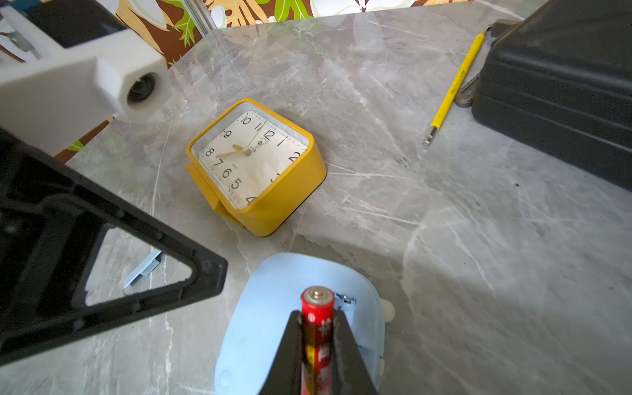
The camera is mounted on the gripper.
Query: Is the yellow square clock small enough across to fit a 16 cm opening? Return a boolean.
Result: True
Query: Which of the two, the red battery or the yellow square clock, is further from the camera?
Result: The yellow square clock.
